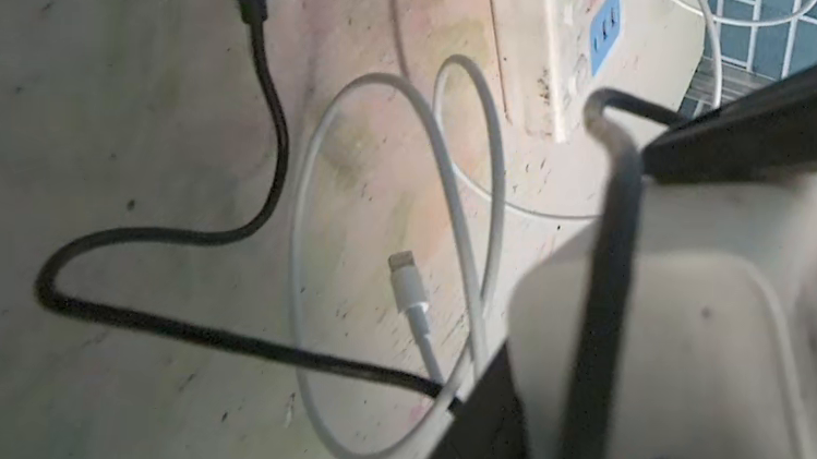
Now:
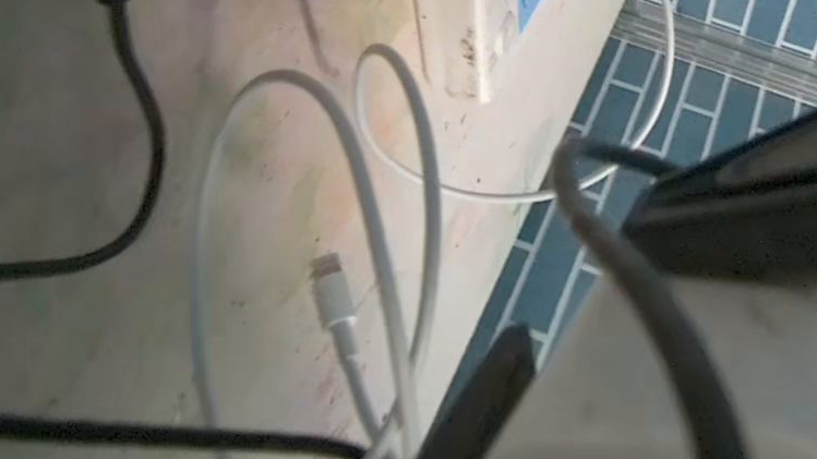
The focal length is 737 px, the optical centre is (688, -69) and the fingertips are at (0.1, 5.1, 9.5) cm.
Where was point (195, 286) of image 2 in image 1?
[293, 283]
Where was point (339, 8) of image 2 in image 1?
[430, 45]
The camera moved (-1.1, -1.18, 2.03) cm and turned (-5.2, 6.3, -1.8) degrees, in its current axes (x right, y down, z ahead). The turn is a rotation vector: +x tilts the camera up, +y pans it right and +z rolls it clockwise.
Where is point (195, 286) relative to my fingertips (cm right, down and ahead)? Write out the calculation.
Same point in image 1: (293, 283)
Lens distortion: small
Without the rotation = (293, 283) rotated by (5.2, -6.3, 1.8) degrees = (190, 211)
Parallax in y = 211 - 286 = -75 px
Pixels from centre = 211 - (-69) = 280 px
Depth = (focal length · move down - pixels from centre · move ahead) / parallax = (737 · (-1.18) - 280 · 2.03) / (-75) = (-869.66 - 568.4) / (-75) = -1438.06 / (-75) = 19.2 cm
Right of the camera ≈ -12.9 cm
Down from the camera ≈ 8.6 cm
Offset = (right, down, depth) - fingertips = (-12.9, 8.6, 19.2) - (0.1, 5.1, 9.5) = (-13.0, 3.5, 9.7) cm
Between the fingers? no
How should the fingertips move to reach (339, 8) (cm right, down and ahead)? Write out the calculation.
Same point in image 1: (430, 45)
Lens distortion: small, but non-square pixels can throw off triangulation
Depth ≈ 24.0 cm
Right of the camera ≈ -11.4 cm
Down from the camera ≈ 2.3 cm
Offset = (right, down, depth) - fingertips = (-11.4, 2.3, 24.0) - (0.1, 5.1, 9.5) = (-11.5, -2.8, 14.5) cm
Between the fingers? no
